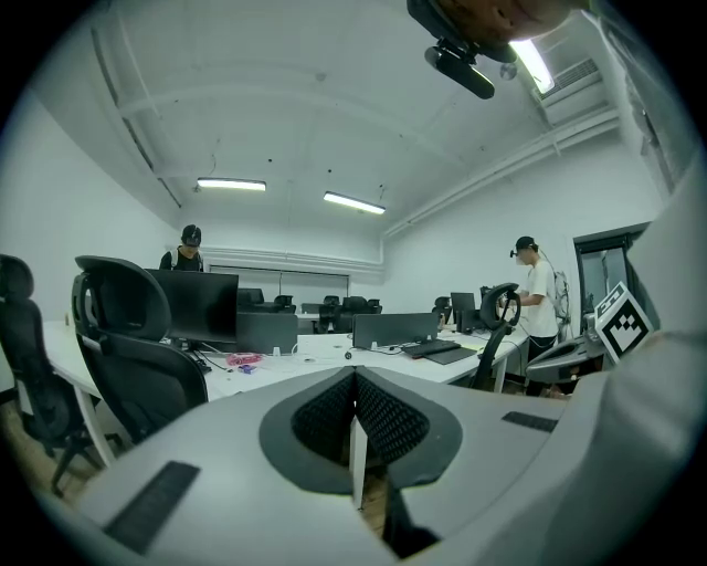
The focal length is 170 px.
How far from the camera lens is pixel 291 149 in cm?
215.9

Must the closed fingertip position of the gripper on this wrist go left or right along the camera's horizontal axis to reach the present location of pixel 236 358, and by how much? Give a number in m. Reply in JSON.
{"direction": "left", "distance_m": 0.604}

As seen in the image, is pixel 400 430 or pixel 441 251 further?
pixel 441 251

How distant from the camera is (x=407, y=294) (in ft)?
11.880

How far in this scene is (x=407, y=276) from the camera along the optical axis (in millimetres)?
3670

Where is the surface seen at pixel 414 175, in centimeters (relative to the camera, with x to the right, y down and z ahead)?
(112.3, -206.5, 269.0)

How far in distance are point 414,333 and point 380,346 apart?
328 mm

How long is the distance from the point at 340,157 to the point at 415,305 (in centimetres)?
311.6

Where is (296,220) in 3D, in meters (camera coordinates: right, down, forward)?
(-1.329, -1.502, 3.586)

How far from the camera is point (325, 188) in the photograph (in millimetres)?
3119

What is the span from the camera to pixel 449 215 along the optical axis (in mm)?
2716

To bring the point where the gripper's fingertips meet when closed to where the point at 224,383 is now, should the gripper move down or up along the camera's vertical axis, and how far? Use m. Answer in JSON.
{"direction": "down", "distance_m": 0.323}

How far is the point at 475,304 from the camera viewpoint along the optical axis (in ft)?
7.195

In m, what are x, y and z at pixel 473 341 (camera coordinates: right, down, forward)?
(1.021, 0.475, 1.225)

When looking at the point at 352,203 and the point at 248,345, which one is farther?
the point at 352,203

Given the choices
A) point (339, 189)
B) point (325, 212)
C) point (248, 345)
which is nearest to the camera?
point (248, 345)

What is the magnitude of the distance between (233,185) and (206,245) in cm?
146.2

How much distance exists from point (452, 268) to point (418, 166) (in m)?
1.890

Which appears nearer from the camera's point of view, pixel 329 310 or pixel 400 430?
pixel 400 430

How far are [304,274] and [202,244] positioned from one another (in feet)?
7.821

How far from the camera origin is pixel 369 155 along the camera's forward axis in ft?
7.673

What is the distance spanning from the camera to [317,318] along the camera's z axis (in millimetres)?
3350

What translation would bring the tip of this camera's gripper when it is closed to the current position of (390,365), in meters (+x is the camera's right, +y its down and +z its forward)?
(0.189, 0.382, 0.745)

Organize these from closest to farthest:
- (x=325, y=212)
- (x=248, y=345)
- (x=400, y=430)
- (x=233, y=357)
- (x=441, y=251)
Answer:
(x=400, y=430), (x=233, y=357), (x=248, y=345), (x=441, y=251), (x=325, y=212)

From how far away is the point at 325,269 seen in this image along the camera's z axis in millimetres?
3969

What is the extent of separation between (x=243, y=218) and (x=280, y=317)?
134.70 inches

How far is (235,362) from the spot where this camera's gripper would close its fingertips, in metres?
0.900
